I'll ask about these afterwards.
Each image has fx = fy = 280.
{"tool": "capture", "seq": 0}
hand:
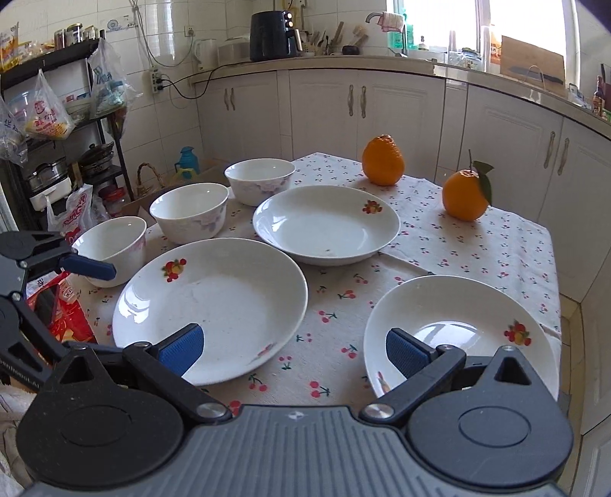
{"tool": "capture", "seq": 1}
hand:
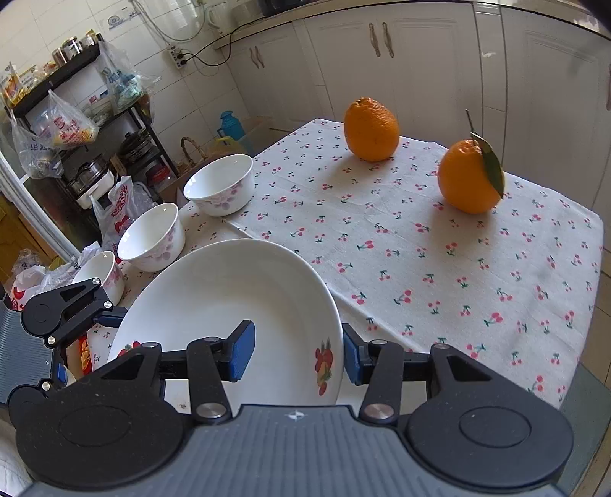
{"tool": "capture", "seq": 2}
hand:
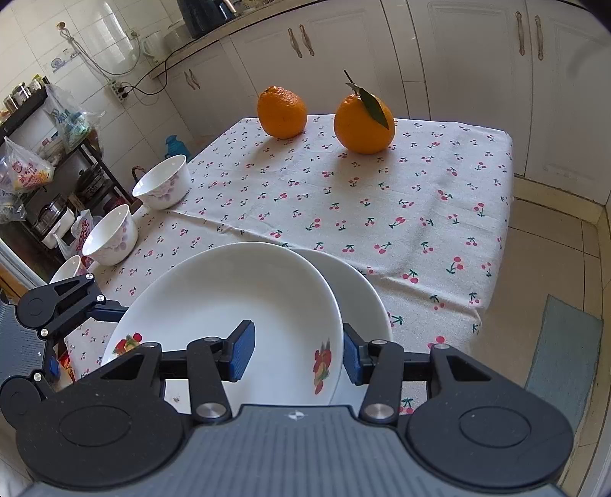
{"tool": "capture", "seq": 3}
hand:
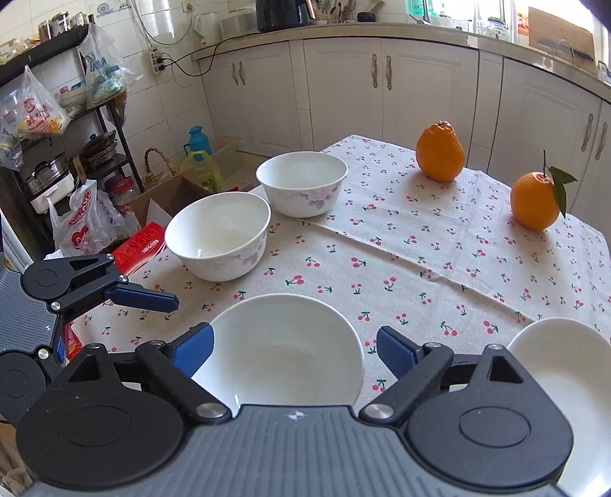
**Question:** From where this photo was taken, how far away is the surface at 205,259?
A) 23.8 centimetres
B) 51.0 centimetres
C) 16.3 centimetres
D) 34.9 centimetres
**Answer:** A

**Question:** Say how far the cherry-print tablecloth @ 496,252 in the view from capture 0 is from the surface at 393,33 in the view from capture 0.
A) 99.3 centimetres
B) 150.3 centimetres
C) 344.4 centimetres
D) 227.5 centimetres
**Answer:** B

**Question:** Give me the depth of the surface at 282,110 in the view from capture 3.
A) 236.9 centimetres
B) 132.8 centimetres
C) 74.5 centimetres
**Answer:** B

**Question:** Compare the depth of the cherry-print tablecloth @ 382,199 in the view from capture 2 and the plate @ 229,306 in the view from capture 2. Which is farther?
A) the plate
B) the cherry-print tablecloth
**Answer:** B

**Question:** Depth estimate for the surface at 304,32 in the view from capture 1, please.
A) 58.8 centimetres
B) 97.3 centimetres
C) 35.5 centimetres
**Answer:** B

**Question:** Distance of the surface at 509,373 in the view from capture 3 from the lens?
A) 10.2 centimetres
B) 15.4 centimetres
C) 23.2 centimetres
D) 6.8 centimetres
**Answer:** D

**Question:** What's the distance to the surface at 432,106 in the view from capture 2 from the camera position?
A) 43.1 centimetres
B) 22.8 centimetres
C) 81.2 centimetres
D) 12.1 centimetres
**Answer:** C

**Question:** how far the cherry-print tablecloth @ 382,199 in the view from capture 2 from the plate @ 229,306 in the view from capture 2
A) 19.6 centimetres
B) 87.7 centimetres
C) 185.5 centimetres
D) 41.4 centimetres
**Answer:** A

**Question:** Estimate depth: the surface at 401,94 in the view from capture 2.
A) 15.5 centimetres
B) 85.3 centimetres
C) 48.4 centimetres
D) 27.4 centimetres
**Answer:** B

